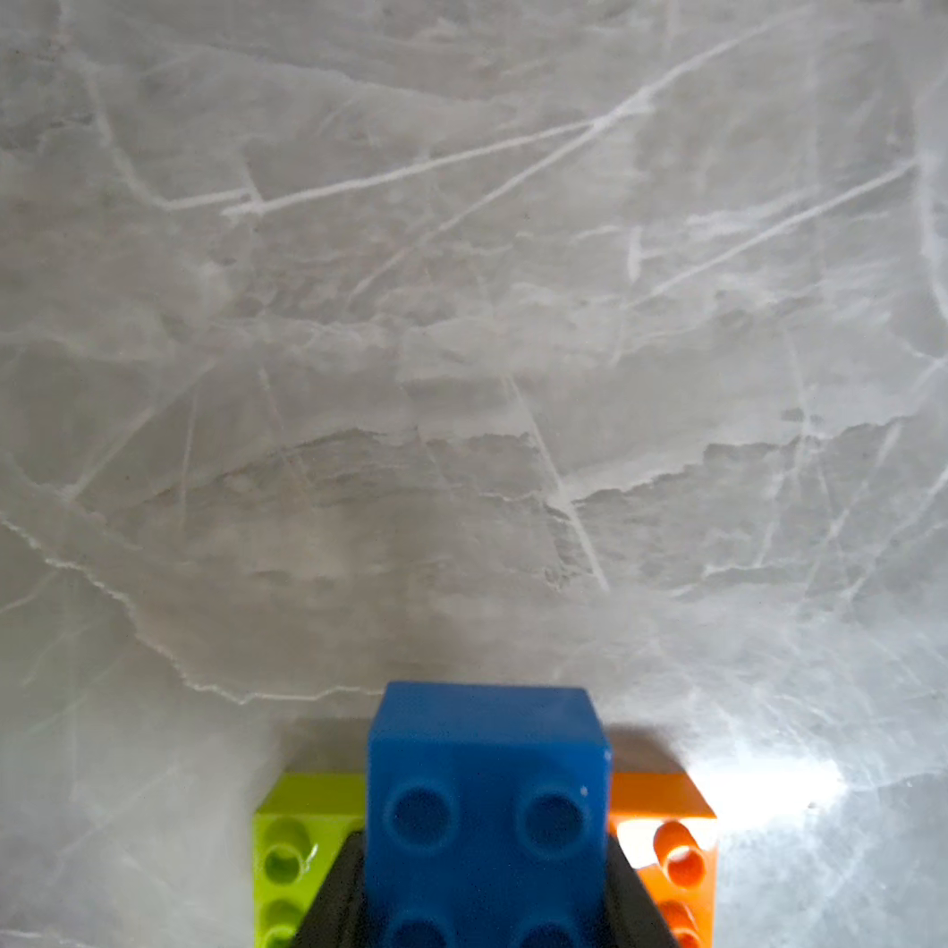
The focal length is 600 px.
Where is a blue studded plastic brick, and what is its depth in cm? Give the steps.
Position in the image: (490, 762)
Edge pixels: (365, 876), (603, 884)
Size in the image = sqrt((603 - 365)^2 + (884 - 876)^2) = 238 px
Actual size: about 3.0 cm
Distance from the camera = focal length * actual size / size in the image = 600 * 3.0 / 238 = 7.6 cm
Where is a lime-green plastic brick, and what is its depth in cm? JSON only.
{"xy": [311, 810], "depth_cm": 12.7}
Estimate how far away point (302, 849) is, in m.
0.12
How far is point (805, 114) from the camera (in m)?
0.13
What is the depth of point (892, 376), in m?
0.14
